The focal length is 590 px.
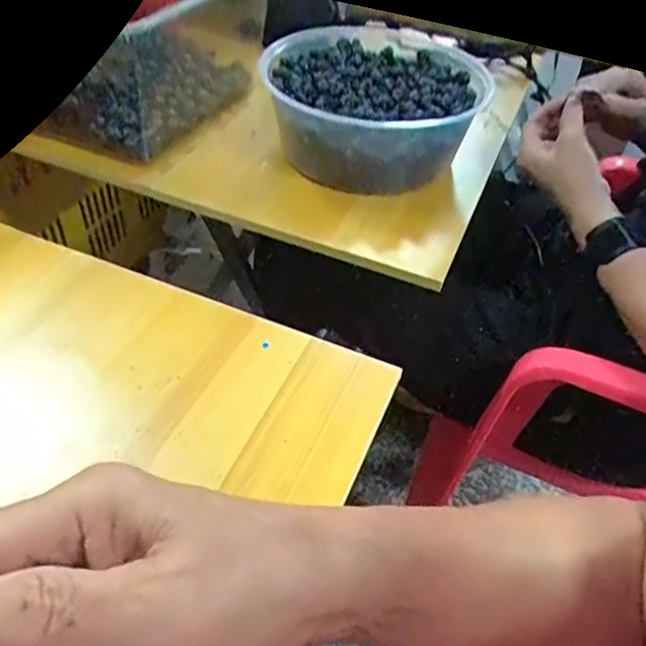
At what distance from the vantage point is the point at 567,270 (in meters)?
0.582

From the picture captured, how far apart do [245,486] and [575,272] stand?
0.383 meters

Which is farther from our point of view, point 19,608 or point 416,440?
point 416,440

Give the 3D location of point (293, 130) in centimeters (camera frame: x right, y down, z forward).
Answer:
(-3.0, -19.4, 59.0)

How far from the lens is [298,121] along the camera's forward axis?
22.78 inches

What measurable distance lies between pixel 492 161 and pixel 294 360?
43.6 centimetres

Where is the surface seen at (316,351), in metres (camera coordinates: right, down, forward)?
(-0.005, 0.021, 0.432)

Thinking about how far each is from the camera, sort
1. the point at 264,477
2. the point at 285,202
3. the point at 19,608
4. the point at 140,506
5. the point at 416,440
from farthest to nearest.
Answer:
the point at 416,440, the point at 285,202, the point at 264,477, the point at 140,506, the point at 19,608

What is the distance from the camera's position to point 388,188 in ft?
2.016

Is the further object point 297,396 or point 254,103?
point 254,103

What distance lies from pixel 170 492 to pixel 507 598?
0.537ft

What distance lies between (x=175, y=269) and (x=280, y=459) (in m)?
0.917

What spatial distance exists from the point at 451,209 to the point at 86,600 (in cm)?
53.0

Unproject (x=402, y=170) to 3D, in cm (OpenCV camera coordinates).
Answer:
(8.1, -15.5, 59.6)

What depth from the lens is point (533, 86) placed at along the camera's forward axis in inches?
35.70

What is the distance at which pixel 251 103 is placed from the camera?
0.734 meters

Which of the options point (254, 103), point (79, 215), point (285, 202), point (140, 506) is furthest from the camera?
point (79, 215)

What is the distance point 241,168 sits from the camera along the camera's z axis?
67.9cm

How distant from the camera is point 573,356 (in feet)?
1.706

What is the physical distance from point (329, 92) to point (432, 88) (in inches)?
4.95

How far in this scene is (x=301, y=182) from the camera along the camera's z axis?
0.615 meters

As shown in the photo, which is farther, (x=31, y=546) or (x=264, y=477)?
(x=264, y=477)

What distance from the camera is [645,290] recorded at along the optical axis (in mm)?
490
